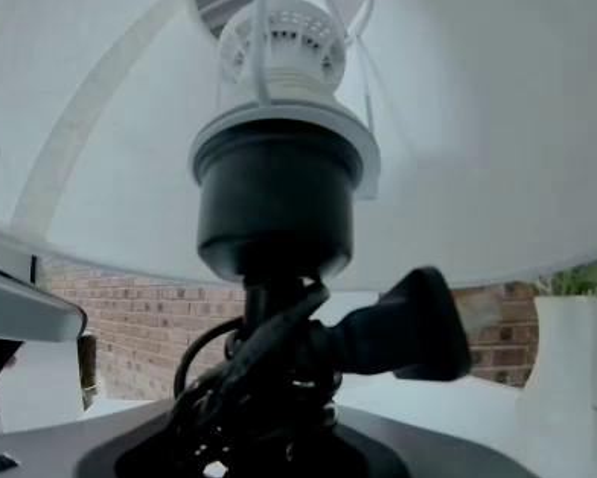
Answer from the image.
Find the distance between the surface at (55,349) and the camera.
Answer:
24.1 in.
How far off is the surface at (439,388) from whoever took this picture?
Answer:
12.1 in.
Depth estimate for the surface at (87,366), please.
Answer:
32.7 in.
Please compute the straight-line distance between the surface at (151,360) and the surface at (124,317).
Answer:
10.7 in.
